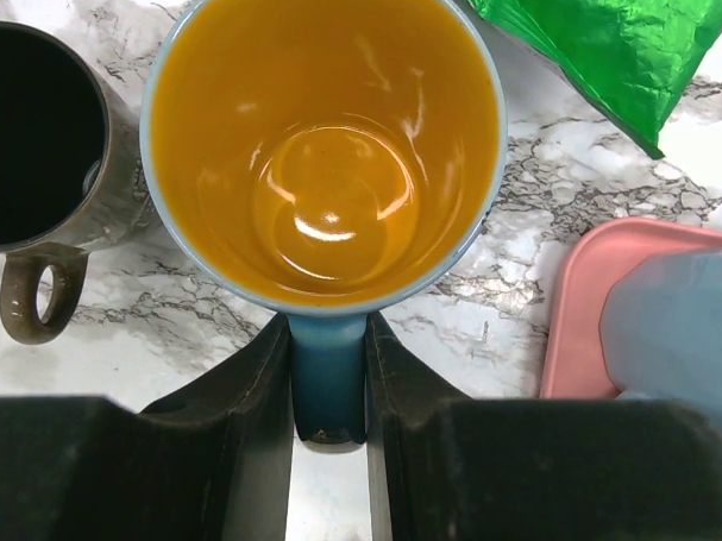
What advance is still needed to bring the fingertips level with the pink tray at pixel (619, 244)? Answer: 6.4 cm
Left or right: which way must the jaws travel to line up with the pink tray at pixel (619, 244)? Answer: right
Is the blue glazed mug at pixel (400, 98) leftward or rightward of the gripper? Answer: right
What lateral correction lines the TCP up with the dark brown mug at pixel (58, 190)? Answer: 11.8 cm to the left
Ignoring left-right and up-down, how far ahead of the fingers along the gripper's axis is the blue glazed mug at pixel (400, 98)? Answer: 4.3 cm
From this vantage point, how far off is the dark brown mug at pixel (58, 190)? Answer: 19.6 cm
